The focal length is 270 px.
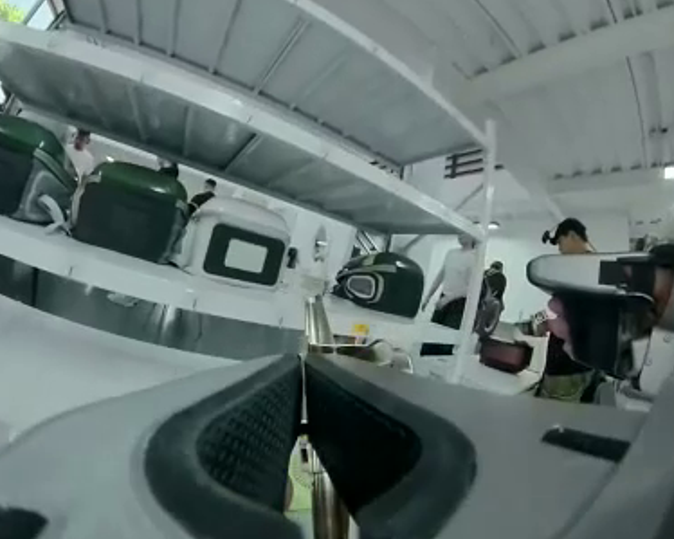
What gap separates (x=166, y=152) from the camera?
90.2 cm

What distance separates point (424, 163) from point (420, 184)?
160 mm

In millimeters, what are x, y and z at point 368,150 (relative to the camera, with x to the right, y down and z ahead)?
(193, -669, 1452)

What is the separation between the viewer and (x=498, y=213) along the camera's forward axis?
448.3cm

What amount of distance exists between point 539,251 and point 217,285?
15.993ft

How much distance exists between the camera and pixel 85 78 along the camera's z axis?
39.7 centimetres

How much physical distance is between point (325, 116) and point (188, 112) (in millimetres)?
796

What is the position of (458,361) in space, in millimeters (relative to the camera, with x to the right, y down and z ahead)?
(499, 384, 1094)

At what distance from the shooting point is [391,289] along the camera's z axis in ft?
3.732

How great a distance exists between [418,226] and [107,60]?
125.0 cm

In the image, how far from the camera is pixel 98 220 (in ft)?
1.732

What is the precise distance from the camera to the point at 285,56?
0.797 metres

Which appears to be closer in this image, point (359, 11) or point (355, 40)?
point (355, 40)

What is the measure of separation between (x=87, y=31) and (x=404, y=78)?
137.6cm

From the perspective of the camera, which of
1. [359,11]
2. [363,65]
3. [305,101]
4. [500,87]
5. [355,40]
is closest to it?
[355,40]

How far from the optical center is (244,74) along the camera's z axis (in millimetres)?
937

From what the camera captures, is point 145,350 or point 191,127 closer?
point 191,127

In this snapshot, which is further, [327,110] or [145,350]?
[327,110]

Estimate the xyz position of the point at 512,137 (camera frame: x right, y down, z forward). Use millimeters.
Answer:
(1862, -1270, 2399)

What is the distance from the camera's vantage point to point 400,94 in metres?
0.913

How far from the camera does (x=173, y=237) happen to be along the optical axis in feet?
2.160

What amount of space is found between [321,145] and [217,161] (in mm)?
540

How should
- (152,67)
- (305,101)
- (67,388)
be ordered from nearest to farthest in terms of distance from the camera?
(152,67), (67,388), (305,101)
